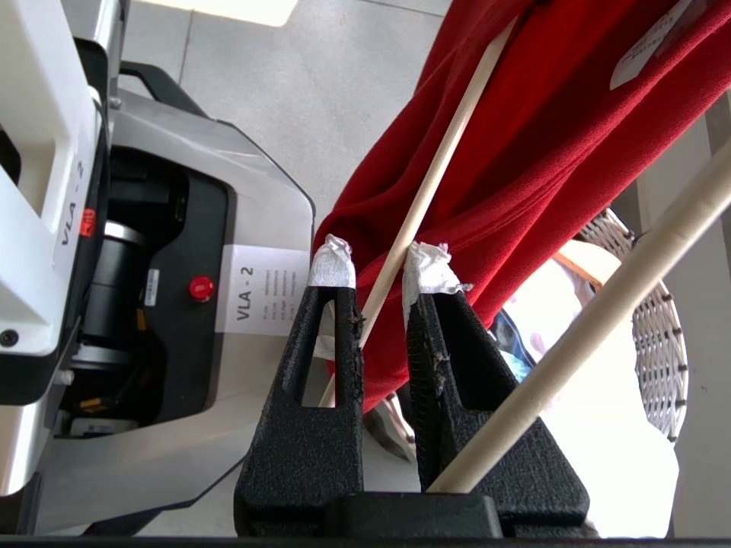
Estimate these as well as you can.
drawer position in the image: can't see any drawer
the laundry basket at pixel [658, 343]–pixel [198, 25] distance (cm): 92.0
